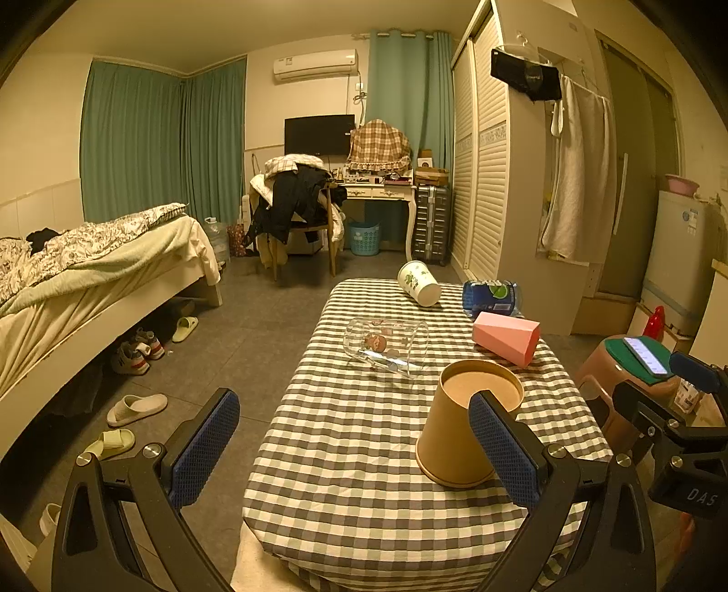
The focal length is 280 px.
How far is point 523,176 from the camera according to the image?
1.040 m

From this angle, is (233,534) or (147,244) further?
(147,244)

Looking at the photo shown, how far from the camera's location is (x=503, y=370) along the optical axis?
8.61 inches

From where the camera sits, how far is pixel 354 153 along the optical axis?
2356mm

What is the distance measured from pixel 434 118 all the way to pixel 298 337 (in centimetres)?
242.9

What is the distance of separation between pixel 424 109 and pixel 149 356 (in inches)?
117.37

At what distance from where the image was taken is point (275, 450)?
0.791ft

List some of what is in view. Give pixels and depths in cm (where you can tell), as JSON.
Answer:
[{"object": "pink faceted cup", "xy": [505, 337], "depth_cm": 35.0}, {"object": "white printed paper cup", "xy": [418, 283], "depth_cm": 52.3}, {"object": "clear glass cup", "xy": [386, 341]}, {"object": "blue packet", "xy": [491, 296], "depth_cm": 46.7}, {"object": "bed", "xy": [91, 273]}, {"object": "brown paper cup", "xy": [459, 432], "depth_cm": 18.5}]

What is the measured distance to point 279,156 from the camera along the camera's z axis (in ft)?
8.607

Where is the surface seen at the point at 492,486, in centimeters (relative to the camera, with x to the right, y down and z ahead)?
(12.5, 15.7, 19.4)

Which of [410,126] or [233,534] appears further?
[410,126]

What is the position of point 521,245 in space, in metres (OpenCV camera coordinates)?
(0.833, -0.330, 1.193)

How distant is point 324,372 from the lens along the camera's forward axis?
35.6 cm

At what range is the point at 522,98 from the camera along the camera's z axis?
33.78 inches

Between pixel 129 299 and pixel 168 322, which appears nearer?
pixel 129 299

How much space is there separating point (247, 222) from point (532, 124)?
2.758m

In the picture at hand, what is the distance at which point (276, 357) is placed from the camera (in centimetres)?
124.4

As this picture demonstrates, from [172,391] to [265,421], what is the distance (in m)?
0.468
